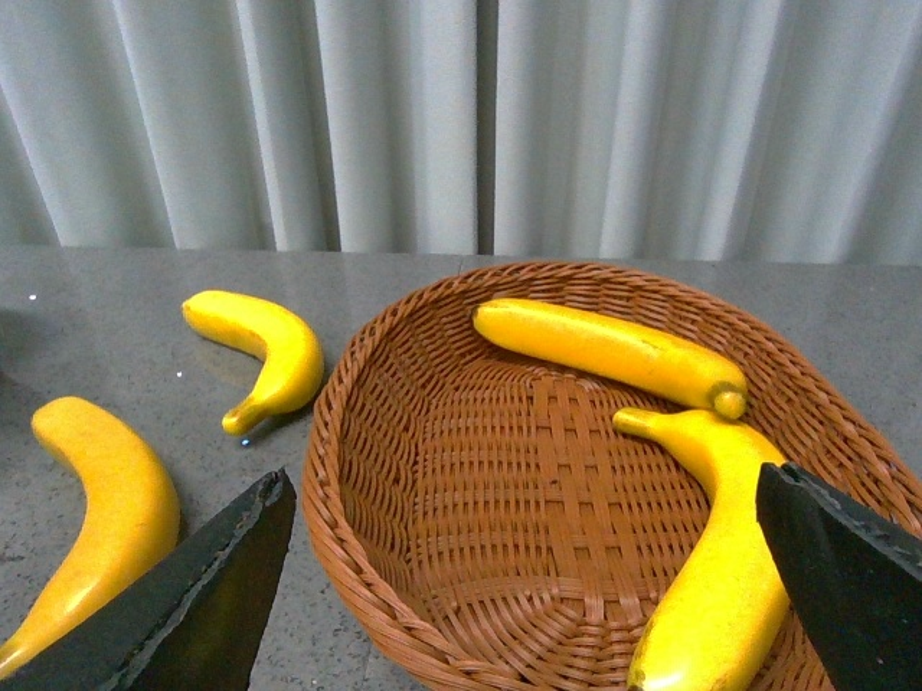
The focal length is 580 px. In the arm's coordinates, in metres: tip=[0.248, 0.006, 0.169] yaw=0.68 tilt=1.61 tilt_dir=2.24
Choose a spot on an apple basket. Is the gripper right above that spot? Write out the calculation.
Apple basket: pixel (504, 539)
Going straight down, the gripper lands: below the picture
Error right in the picture ~ 0.010 m
Error up in the picture ~ 0.122 m
Picture right, in the arm's axes = (cos(yaw), sin(yaw)) = (cos(0.68), sin(0.68)) = (0.778, 0.629)
Picture up, in the arm's axes = (-sin(yaw), cos(yaw)) = (-0.629, 0.778)
Move = error right * picture right + error up * picture up = 0.010 * (0.778, 0.629) + 0.122 * (-0.629, 0.778) = (-0.069, 0.101) m
Target = tip + move = (0.248, 0.006) + (-0.069, 0.101) = (0.179, 0.107) m
Length of the move = sqrt((-0.069)**2 + 0.101**2) = 0.122 m
Lined up (within 0.02 m)? 0.122 >= 0.02, so no
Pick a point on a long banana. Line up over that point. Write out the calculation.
Long banana: pixel (654, 360)
Going straight down, the gripper lands: below the picture
Error right in the picture ~ 0.106 m
Error up in the picture ~ 0.223 m
Picture right, in the arm's axes = (cos(yaw), sin(yaw)) = (cos(0.68), sin(0.68)) = (0.778, 0.629)
Picture up, in the arm's axes = (-sin(yaw), cos(yaw)) = (-0.629, 0.778)
Move = error right * picture right + error up * picture up = 0.106 * (0.778, 0.629) + 0.223 * (-0.629, 0.778) = (-0.058, 0.240) m
Target = tip + move = (0.248, 0.006) + (-0.058, 0.240) = (0.190, 0.246) m
Length of the move = sqrt((-0.058)**2 + 0.240**2) = 0.247 m
Lined up before the move (within 0.02 m)? 0.247 >= 0.02, so no
